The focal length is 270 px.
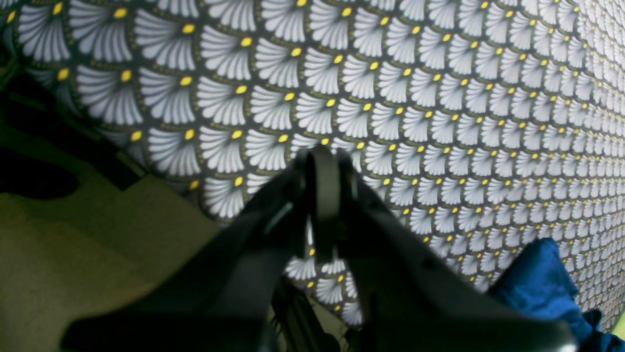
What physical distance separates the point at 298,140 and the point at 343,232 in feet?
0.305

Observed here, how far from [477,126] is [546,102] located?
3.51 inches

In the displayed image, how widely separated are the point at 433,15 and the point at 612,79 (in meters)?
0.260

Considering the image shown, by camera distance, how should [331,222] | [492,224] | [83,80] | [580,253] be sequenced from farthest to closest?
[580,253]
[492,224]
[83,80]
[331,222]

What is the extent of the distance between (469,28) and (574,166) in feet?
0.736

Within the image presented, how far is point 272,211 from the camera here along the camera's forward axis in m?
0.083

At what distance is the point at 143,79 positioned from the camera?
136mm

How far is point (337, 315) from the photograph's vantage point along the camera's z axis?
23.1cm

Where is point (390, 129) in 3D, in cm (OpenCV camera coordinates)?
(5.4, -3.7, 19.8)

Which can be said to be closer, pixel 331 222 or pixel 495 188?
pixel 331 222

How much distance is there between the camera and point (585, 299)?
40.6 centimetres

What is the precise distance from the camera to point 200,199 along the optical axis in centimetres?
16.1

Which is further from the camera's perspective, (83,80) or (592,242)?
(592,242)

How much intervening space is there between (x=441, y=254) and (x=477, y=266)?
6.2 centimetres

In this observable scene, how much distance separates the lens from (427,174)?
0.728ft

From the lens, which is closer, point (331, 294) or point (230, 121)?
point (230, 121)

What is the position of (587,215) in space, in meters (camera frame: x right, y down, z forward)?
(0.347, 0.047, 0.335)

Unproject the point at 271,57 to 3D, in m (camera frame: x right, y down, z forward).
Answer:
(-0.027, -0.071, 0.156)

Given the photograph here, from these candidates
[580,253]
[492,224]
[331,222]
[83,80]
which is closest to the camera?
[331,222]

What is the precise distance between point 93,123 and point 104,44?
1.53 inches

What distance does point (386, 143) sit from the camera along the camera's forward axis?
20.0cm

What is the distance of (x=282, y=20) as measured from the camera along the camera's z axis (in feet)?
0.501

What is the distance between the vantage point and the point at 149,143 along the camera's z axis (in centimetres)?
14.4
